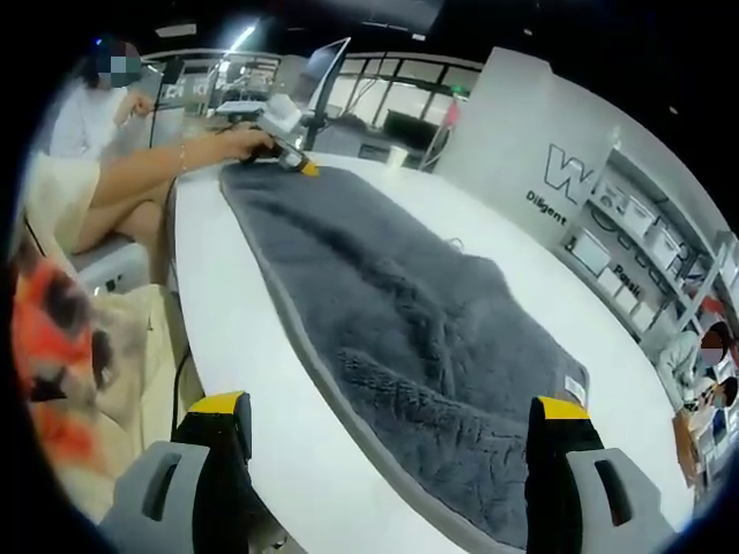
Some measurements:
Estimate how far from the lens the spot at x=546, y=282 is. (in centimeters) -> The depth is 53.1 cm.
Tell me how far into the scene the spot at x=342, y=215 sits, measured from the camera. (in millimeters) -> Depth: 352 mm.
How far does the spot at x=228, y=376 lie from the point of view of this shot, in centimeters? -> I'd estimate 13.2 cm.
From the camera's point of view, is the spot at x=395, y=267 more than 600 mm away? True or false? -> false
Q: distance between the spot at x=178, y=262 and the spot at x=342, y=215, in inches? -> Just about 9.4 in.
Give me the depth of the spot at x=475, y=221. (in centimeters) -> Maybe 66.6 cm.
